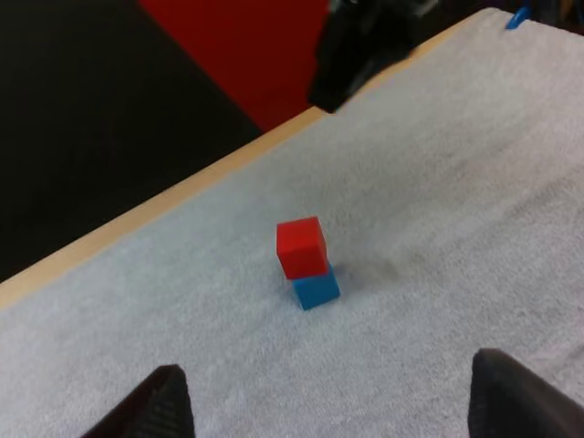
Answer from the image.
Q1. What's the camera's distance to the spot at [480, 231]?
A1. 55.8 centimetres

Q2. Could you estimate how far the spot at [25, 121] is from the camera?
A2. 82.4 centimetres

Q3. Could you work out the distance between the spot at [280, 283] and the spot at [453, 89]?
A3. 36.5 centimetres

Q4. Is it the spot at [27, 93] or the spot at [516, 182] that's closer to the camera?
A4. the spot at [516, 182]

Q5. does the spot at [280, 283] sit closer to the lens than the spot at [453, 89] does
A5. yes

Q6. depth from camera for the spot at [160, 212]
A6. 69.9 centimetres

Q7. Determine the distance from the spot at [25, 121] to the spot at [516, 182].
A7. 68.4 centimetres

